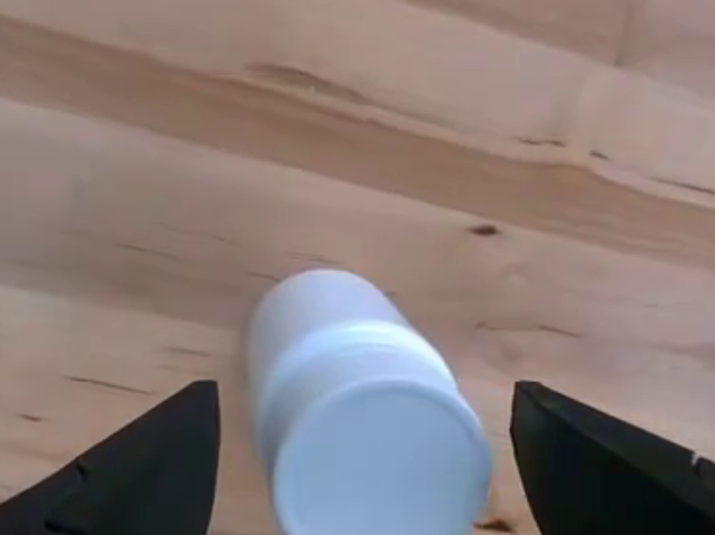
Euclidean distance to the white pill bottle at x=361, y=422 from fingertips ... 1.8 cm
